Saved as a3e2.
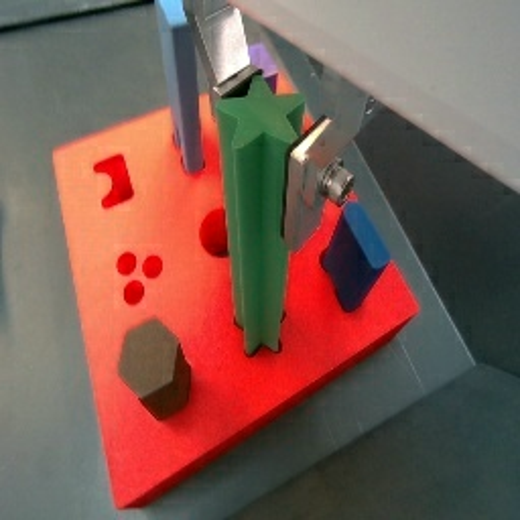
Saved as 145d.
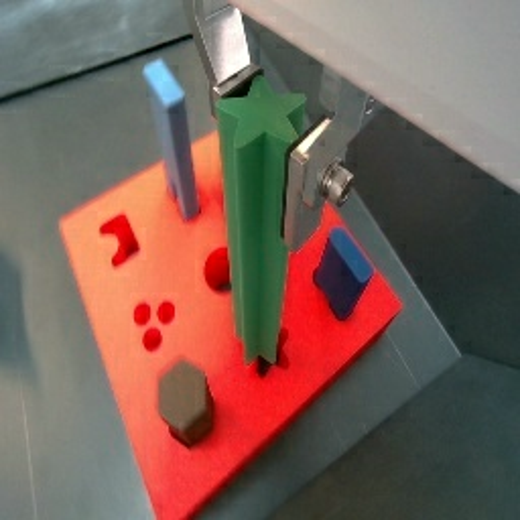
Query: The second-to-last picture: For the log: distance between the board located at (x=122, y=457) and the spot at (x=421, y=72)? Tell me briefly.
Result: Roughly 0.209 m in a straight line.
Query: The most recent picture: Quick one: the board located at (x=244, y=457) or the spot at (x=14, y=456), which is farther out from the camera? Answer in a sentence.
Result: The spot at (x=14, y=456) lies farther out.
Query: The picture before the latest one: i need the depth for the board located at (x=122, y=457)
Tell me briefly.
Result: Close to 0.192 m.
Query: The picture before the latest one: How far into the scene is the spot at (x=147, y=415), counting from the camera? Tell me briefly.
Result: Approximately 0.202 m.
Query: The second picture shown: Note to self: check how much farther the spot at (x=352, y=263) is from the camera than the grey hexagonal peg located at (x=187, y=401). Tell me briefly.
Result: About 0.041 m.
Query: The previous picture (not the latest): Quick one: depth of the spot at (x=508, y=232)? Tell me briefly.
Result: Roughly 0.242 m.
